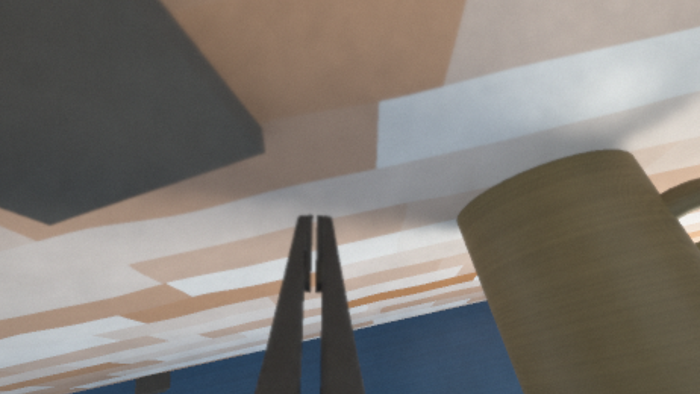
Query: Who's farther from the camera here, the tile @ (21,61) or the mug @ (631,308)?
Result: The mug lies farther out.
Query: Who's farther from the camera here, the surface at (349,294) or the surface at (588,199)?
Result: The surface at (349,294) lies farther out.
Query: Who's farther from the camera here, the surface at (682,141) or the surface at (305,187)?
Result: The surface at (682,141) lies farther out.
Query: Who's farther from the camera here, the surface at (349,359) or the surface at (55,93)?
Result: The surface at (349,359) lies farther out.
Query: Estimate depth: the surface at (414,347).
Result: Its depth is about 44.2 cm.
